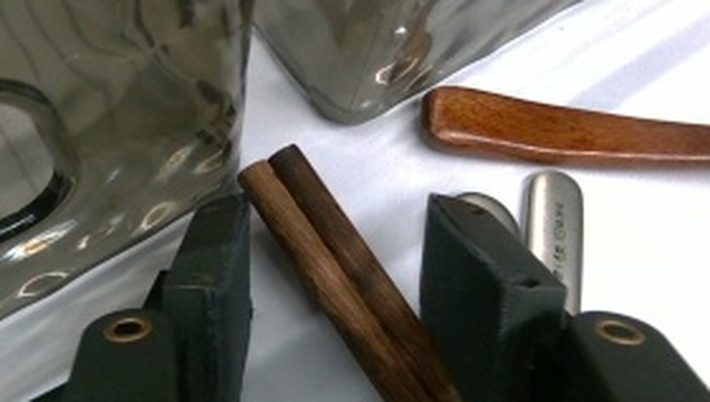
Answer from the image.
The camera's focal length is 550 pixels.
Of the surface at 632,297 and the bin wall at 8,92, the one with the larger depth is the surface at 632,297.
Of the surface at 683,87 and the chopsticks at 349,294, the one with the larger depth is the surface at 683,87.
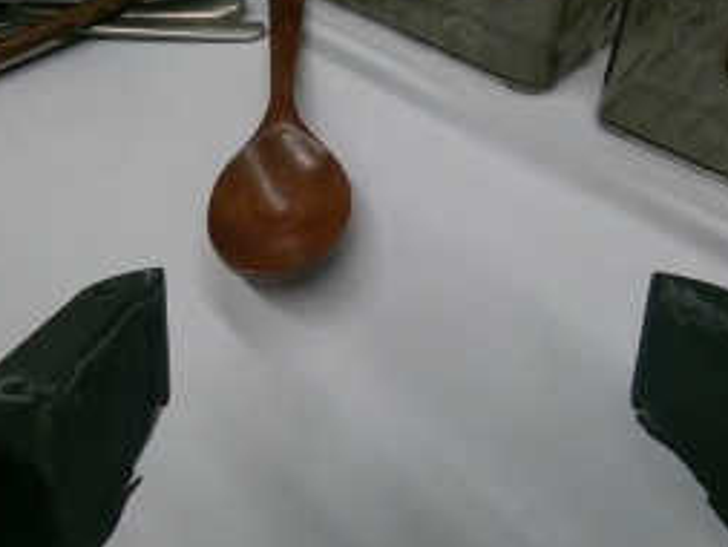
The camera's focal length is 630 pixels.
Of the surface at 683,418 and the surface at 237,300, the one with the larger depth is the surface at 237,300.
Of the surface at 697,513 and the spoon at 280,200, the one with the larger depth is the spoon at 280,200.
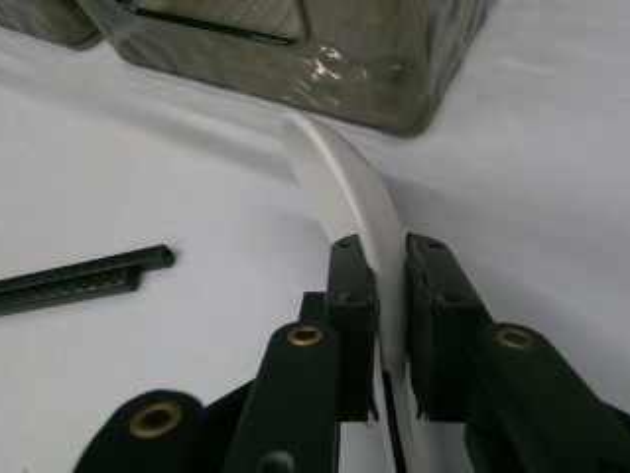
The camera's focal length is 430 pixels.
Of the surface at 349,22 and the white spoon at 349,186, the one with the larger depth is the surface at 349,22.
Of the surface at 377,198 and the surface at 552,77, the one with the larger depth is the surface at 552,77.
